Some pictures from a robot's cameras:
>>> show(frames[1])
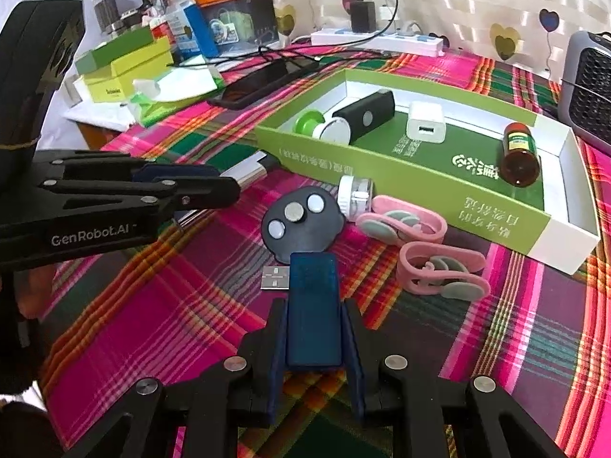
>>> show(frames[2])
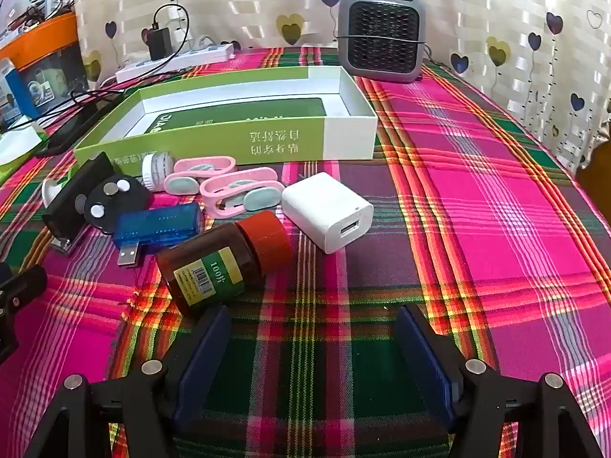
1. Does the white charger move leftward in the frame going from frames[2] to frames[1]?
no
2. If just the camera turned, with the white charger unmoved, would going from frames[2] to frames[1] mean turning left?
yes
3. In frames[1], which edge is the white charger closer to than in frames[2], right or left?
right
